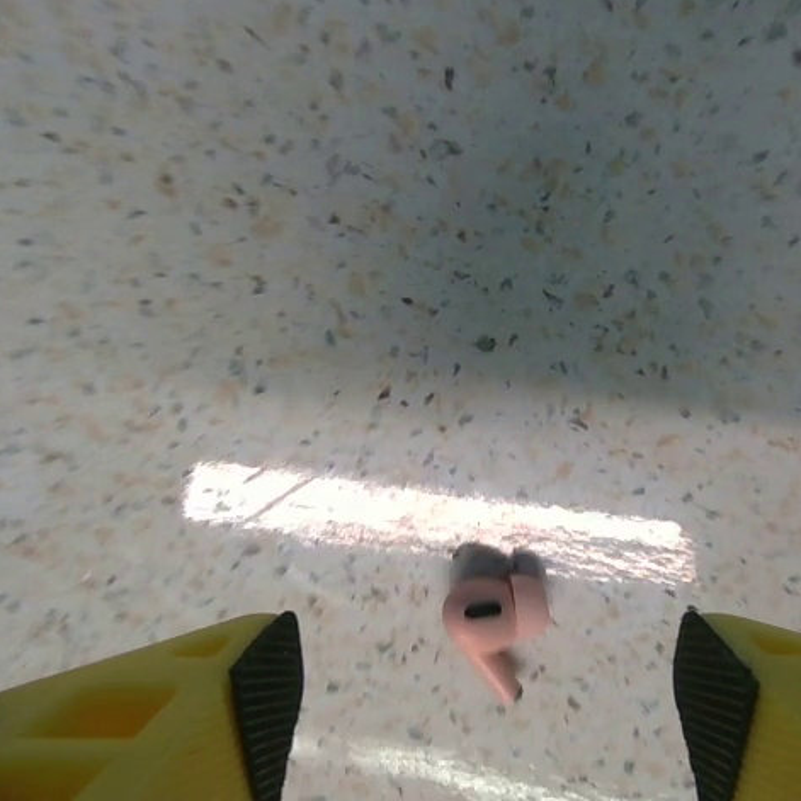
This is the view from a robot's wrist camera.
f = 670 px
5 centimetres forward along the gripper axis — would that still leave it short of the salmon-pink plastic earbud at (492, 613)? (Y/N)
N.
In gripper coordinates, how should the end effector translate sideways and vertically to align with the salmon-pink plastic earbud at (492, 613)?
Right by 0.2 centimetres and down by 2.6 centimetres.
